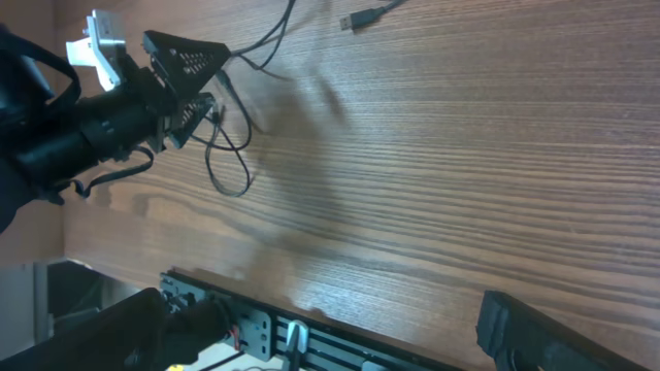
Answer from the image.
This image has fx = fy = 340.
Query: Does the black rail at <312, 335> lie left or right of the jaws? Return JSON.
Result: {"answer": "left"}
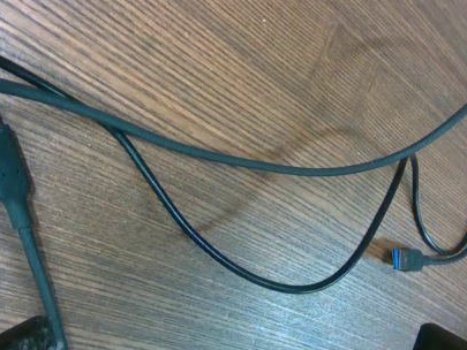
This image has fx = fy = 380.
Query: Does the USB plug at <0, 156> lie left or right of the jaws? Return JSON.
Result: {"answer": "left"}
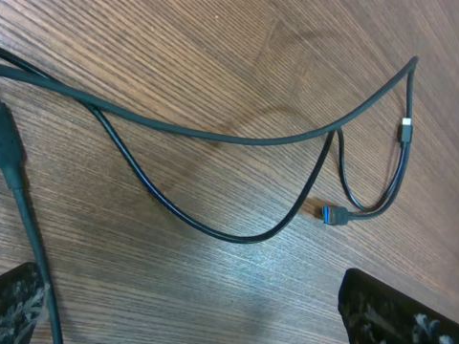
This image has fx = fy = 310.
Query: Does the small blue-tipped plug at <328, 212> lie left or right of the jaws? Return JSON.
Result: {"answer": "right"}
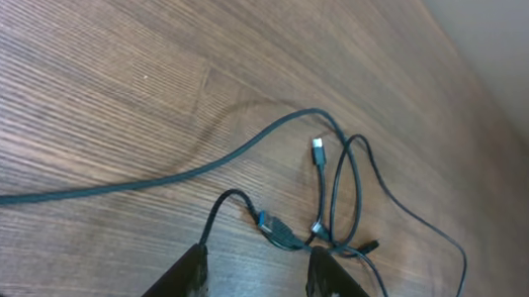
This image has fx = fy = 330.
Query: Does the free plug at <316, 145> lie left or right of the jaws? Return JSON.
Result: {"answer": "right"}
